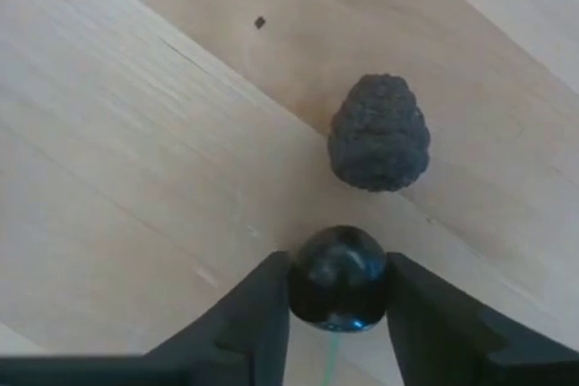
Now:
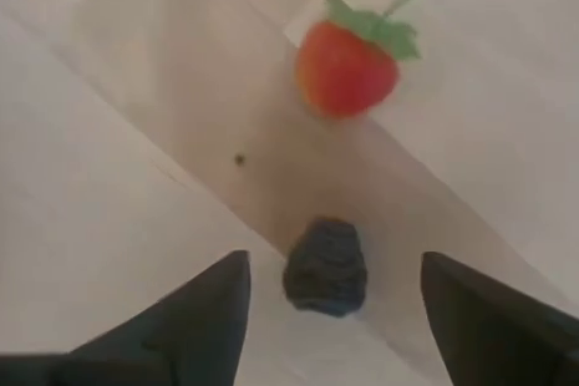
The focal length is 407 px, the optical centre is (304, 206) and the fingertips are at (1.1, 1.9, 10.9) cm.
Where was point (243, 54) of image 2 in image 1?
out of view
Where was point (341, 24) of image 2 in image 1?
out of view
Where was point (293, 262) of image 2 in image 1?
[340, 126]
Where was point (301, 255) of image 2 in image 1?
[353, 112]
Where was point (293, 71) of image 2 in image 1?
out of view
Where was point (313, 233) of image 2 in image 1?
[361, 89]
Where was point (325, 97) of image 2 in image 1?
out of view
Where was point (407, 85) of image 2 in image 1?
out of view
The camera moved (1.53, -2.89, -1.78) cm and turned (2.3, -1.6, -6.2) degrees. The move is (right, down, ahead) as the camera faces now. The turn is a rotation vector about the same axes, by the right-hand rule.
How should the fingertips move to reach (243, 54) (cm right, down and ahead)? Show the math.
Same point in image 1: out of view, so can't triangulate
Depth by eye ≈ 11.4 cm
Right of the camera = (x - centre x) * depth / focal length = (243 - 304) * 11.4 / 407 = -1.7 cm
Down from the camera = (y - centre y) * depth / focal length = (54 - 206) * 11.4 / 407 = -4.3 cm
From the fingertips = (right, down, depth) - fingertips = (-1.7, -4.3, 11.4) - (1.1, 1.9, 10.9) = (-2.8, -6.2, 0.5) cm
Would the fingertips close on that exact spot? no
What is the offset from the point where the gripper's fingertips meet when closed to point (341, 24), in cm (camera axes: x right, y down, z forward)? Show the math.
Same point in image 1: out of view, so can't triangulate
Depth by eye ≈ 10.1 cm
Right of the camera = (x - centre x) * depth / focal length = (341 - 304) * 10.1 / 407 = 0.9 cm
Down from the camera = (y - centre y) * depth / focal length = (24 - 206) * 10.1 / 407 = -4.5 cm
From the fingertips = (right, down, depth) - fingertips = (0.9, -4.5, 10.1) - (1.1, 1.9, 10.9) = (-0.2, -6.4, -0.8) cm
Would the fingertips close on that exact spot? no
